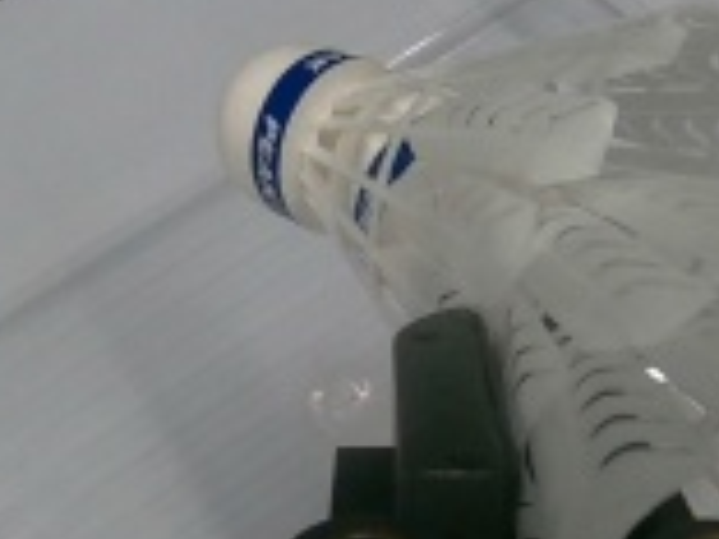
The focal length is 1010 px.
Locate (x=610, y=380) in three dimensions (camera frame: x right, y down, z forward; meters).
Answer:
(0.024, 0.011, 0.094)

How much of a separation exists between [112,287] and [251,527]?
7.6cm

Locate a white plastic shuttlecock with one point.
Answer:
[518,168]

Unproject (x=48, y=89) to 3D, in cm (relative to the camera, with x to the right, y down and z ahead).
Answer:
(-8.9, -5.1, 30.0)

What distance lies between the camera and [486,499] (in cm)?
8.0

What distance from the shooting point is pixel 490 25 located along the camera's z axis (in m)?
0.283

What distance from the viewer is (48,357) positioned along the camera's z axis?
0.245 metres

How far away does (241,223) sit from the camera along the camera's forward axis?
258 millimetres

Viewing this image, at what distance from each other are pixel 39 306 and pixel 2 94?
8.0 cm

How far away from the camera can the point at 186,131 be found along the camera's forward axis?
11.05 inches

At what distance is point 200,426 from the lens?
0.227 m

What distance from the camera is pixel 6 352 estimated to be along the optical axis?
24.8 centimetres

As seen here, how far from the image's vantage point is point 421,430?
0.086 metres
